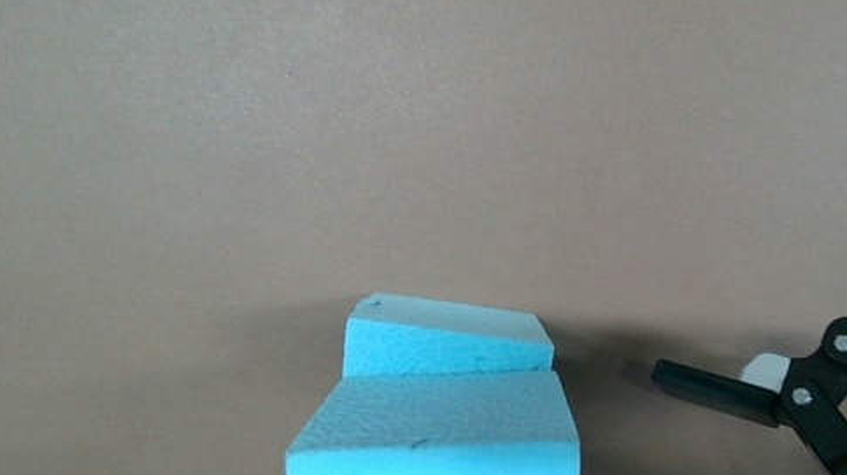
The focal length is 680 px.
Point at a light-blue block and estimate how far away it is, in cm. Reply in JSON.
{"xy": [398, 335], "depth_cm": 19.0}
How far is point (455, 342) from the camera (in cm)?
18.9
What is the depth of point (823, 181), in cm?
25.4
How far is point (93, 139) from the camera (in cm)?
23.4
